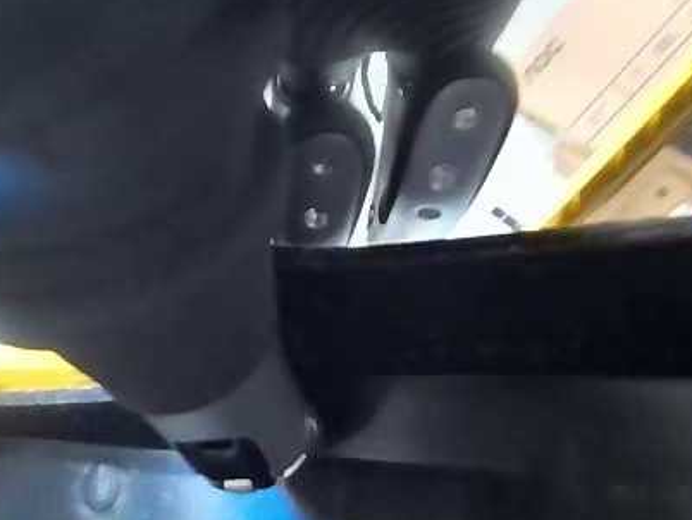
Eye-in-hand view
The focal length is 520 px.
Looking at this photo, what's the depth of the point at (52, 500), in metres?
0.124 m
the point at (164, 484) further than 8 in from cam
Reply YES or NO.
NO
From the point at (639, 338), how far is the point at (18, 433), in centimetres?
16.0 cm
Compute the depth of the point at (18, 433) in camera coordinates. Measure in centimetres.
13.9 cm
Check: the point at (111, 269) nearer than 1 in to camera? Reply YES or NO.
NO
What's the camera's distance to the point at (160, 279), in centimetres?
6.2 cm
